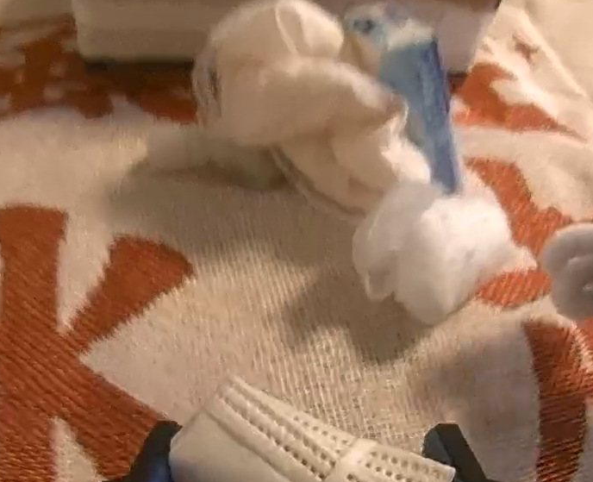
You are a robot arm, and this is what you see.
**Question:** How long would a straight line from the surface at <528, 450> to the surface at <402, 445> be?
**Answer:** about 43 mm

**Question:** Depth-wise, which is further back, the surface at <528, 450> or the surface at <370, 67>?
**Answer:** the surface at <370, 67>

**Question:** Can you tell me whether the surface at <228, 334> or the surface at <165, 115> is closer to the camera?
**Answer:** the surface at <228, 334>

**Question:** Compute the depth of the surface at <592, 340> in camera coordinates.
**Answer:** about 178 mm

